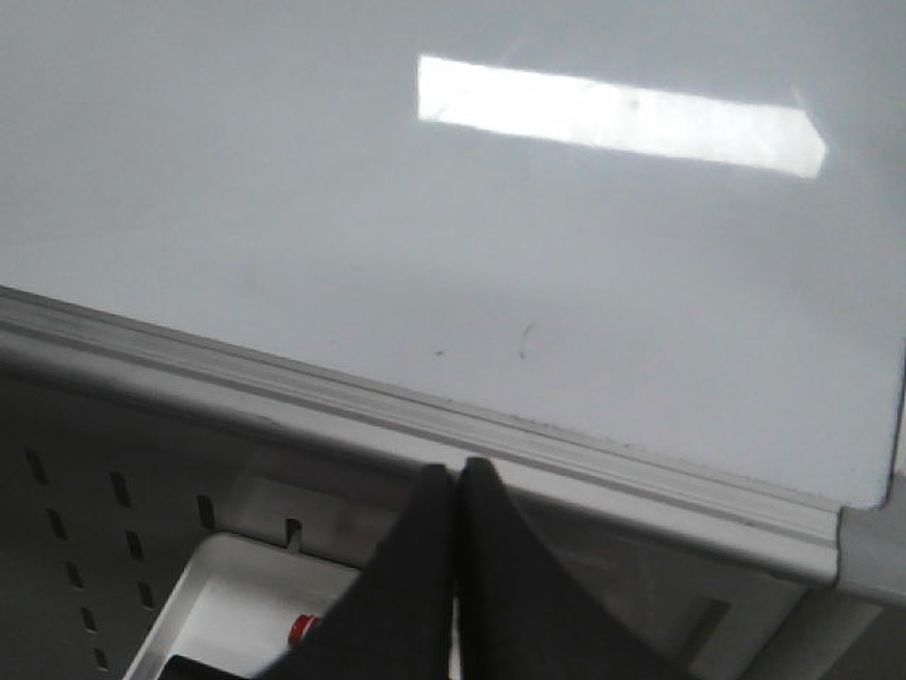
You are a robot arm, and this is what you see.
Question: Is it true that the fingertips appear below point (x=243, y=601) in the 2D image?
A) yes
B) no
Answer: B

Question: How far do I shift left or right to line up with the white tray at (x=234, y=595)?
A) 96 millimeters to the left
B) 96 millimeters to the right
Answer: A

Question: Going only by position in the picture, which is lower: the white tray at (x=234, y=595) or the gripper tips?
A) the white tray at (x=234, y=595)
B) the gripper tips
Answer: A

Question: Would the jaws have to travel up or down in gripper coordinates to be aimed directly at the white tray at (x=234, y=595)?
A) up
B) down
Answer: B

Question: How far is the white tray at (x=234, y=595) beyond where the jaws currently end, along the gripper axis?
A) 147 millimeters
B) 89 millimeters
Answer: A

